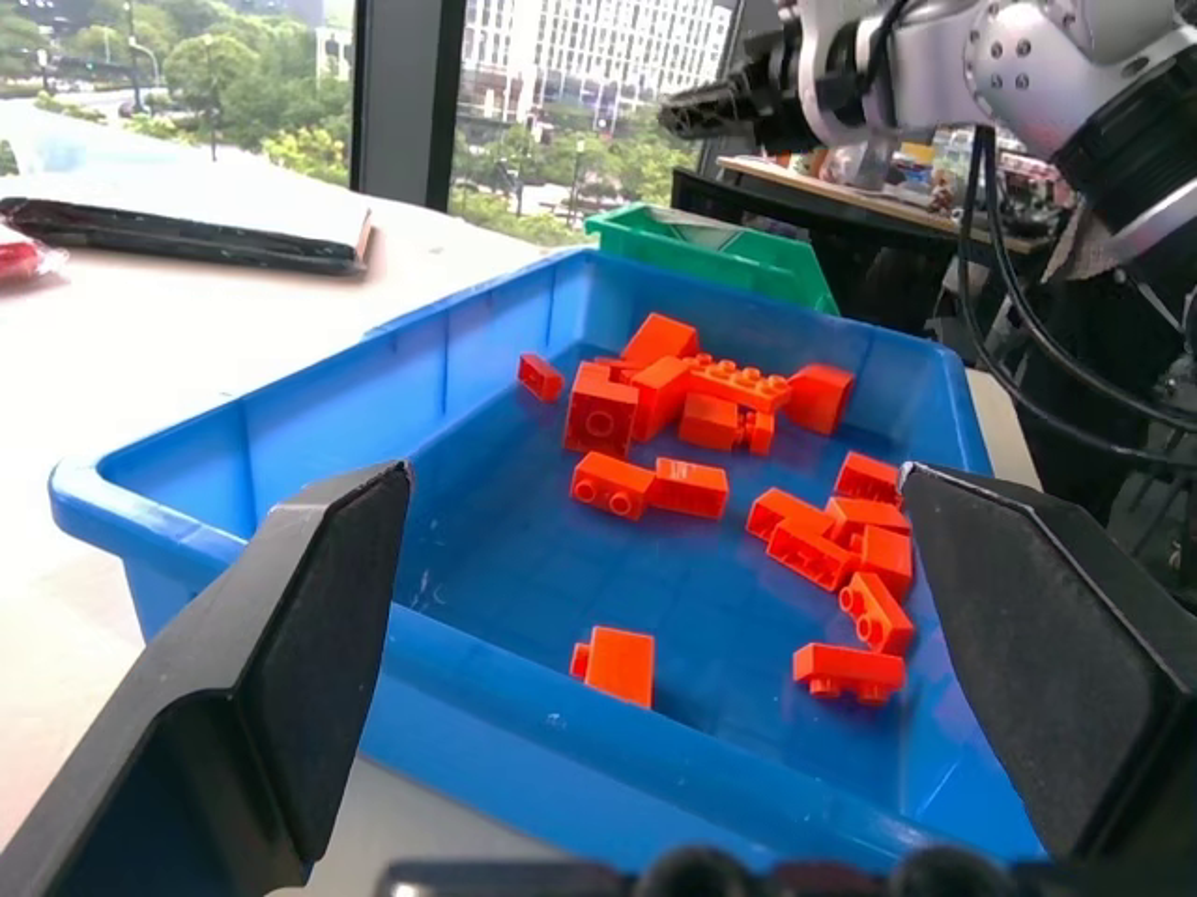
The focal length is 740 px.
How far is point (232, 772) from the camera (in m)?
0.061
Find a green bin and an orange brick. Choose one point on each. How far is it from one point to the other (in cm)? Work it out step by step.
Green bin: pixel (775, 279), depth: about 44.5 cm
Orange brick: pixel (687, 486), depth: about 30.0 cm
Difference in the image plane: about 13.8 cm
Depth difference = 44.5 - 30.0 = 14.5 cm
Straight-line distance = sqrt(difference in the image plane^2 + depth difference^2) = sqrt(13.8^2 + 14.5^2) = 20.0 cm
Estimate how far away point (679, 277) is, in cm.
43.9
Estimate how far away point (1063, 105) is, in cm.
28.2
